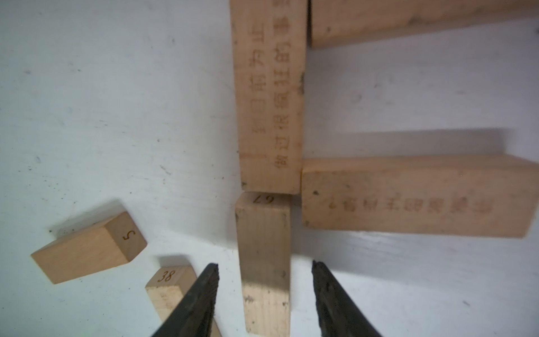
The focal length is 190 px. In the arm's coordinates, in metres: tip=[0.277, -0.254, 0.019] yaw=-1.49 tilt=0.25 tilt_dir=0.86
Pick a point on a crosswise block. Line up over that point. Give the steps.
Crosswise block: pixel (105, 245)
Going straight down, the gripper lands at: (267, 272)
Offset right in the picture ≈ -0.091 m
Offset up in the picture ≈ 0.006 m
Picture right, in the arm's axes = (cos(yaw), sin(yaw)) = (cos(-1.49), sin(-1.49)) = (0.081, -0.997)
Picture up, in the arm's axes = (-sin(yaw), cos(yaw)) = (0.997, 0.081)
Move = offset right × picture right + offset up × picture up = -0.091 × (0.081, -0.997) + 0.006 × (0.997, 0.081) = (-0.001, 0.091) m
Goal = tip + move = (0.277, -0.254) + (-0.001, 0.091) = (0.276, -0.163) m
Distance to move = √((-0.001)² + 0.091²) = 0.091 m
Already lined up (within 0.02 m)? 0.091 ≥ 0.02, so no
